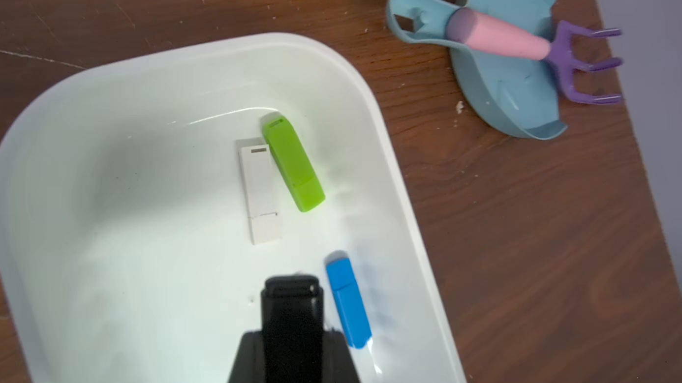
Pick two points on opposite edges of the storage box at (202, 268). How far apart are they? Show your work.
True size ≈ 16.5 cm
Opposite edges: (14, 324), (411, 206)
Size in pixels = sqrt((411 - 14)^2 + (324 - 206)^2) = 414 px
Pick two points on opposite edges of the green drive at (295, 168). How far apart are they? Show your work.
True size ≈ 5.9 cm
Opposite edges: (272, 119), (314, 208)
Size in pixels = sqrt((314 - 272)^2 + (208 - 119)^2) = 98 px
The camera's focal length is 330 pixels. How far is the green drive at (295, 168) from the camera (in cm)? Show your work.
Distance = focal length * true size / size in pixels = 330 * 5.9 / 98 = 19.9 cm
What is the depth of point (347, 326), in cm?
21.2
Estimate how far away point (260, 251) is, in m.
0.202
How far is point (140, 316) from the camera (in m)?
0.175
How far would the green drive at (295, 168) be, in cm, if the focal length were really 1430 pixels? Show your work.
Distance = focal length * true size / size in pixels = 1430 * 5.9 / 98 = 86.1 cm
